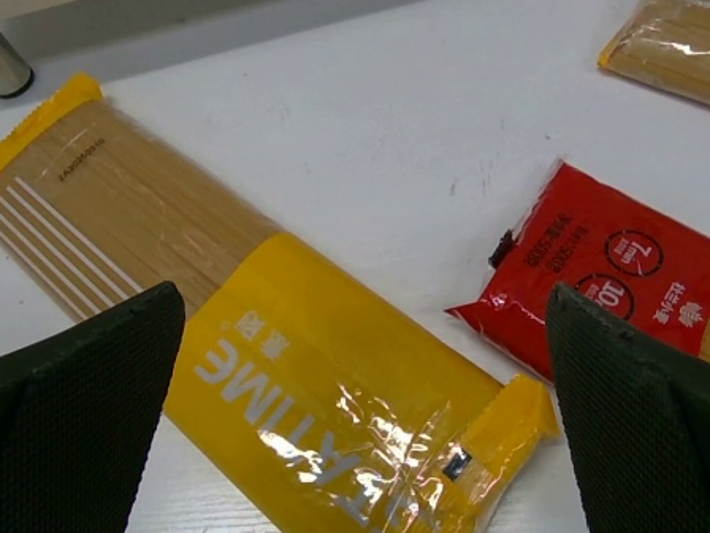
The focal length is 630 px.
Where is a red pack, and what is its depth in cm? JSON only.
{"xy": [636, 262], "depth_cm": 22.3}
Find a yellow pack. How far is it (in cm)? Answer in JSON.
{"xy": [379, 449], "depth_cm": 20.3}
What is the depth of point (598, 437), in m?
0.106
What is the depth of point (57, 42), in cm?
36.3
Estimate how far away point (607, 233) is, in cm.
23.2
